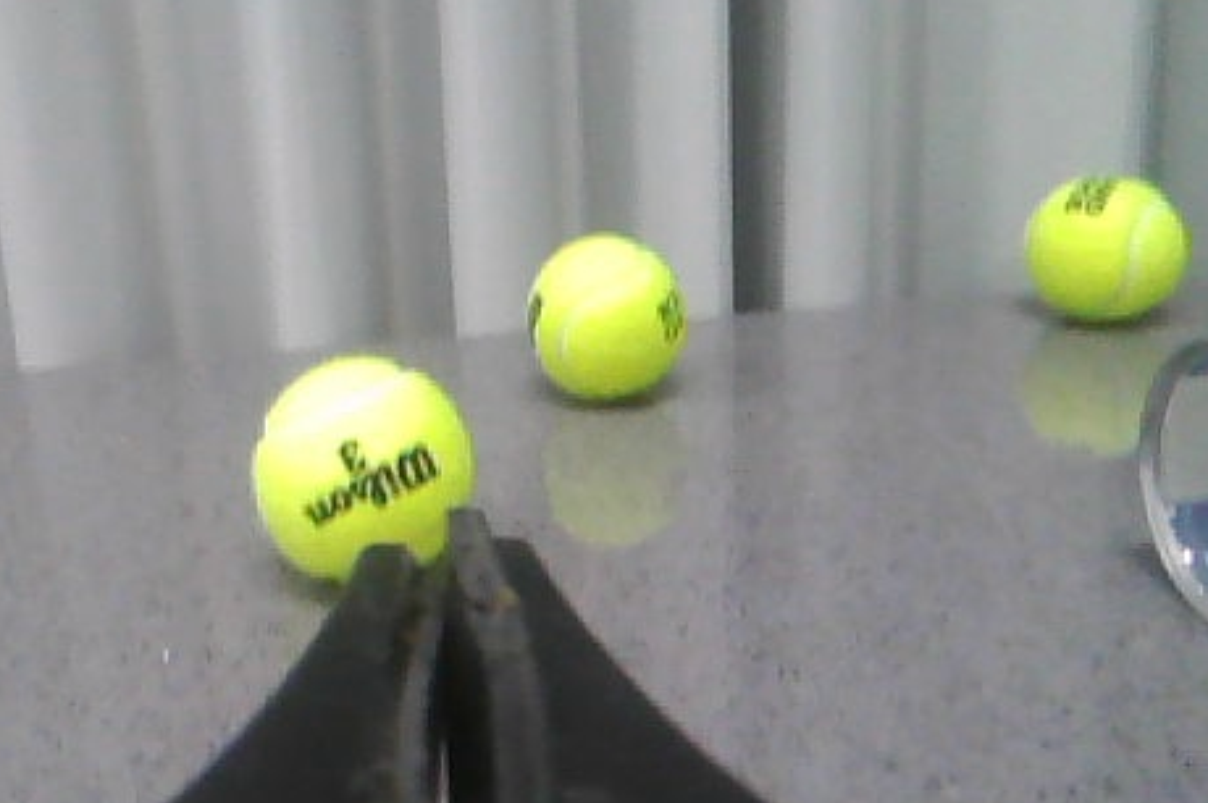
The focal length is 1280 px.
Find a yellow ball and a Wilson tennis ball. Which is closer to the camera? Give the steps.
Yellow ball: pixel (363, 463), depth: about 37.3 cm
Wilson tennis ball: pixel (607, 318), depth: about 52.6 cm
Compare the depths: 37.3 < 52.6
Closer to the camera: yellow ball
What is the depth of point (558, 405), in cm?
55.8
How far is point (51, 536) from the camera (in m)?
0.457
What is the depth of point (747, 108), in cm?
68.0
